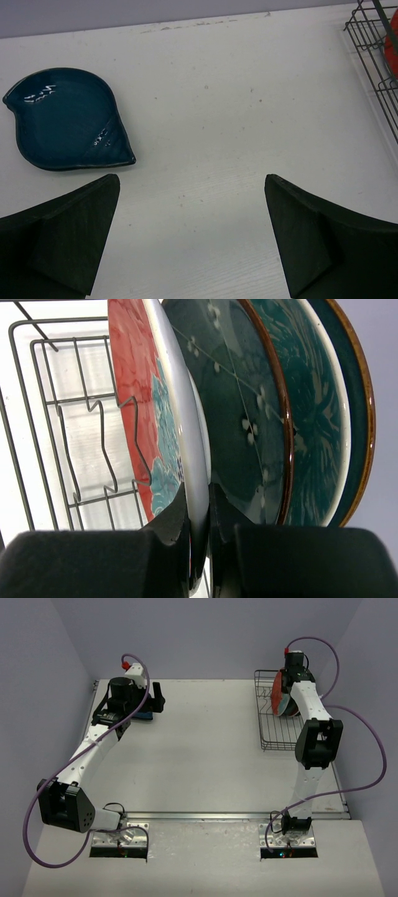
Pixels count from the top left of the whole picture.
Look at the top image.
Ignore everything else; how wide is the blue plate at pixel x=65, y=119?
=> 14.9 cm.
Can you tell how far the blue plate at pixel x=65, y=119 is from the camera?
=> 37.7 cm.
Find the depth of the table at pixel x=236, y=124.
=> 44.6 cm.
